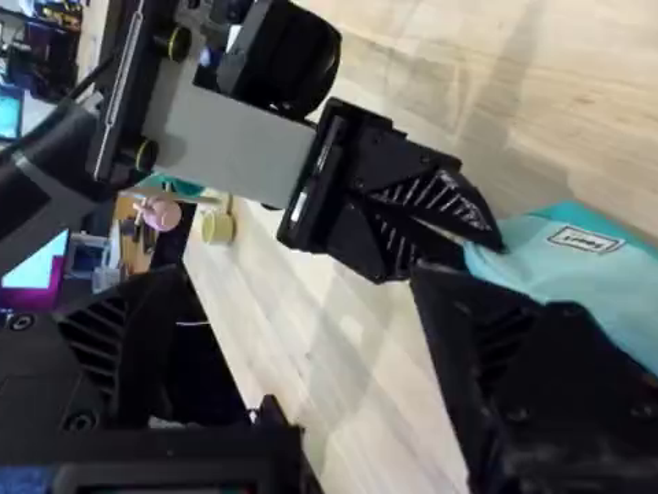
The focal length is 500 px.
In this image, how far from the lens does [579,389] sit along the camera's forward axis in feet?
0.379

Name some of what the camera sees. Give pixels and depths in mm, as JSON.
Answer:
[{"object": "bag", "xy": [617, 276], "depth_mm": 254}]

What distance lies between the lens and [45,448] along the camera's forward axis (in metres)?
0.096

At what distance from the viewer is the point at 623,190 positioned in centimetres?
31.1

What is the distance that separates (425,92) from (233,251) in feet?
1.400

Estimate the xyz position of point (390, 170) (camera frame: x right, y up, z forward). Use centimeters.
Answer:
(3.6, 4.6, 30.2)

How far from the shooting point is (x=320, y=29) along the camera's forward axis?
35.7cm

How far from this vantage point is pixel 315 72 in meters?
0.363

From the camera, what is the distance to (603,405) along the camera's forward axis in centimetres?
11.1

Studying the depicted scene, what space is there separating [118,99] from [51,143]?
0.263 feet

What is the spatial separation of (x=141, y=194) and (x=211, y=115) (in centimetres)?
54.5

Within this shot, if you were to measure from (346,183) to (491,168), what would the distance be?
0.136 metres

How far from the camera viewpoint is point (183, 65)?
27.0cm

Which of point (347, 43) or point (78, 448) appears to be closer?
point (78, 448)

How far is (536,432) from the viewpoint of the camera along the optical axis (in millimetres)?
105

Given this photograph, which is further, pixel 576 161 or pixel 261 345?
pixel 261 345

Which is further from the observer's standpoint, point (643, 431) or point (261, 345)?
point (261, 345)

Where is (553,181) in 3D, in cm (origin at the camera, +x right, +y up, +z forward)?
(15.0, 4.4, 34.9)
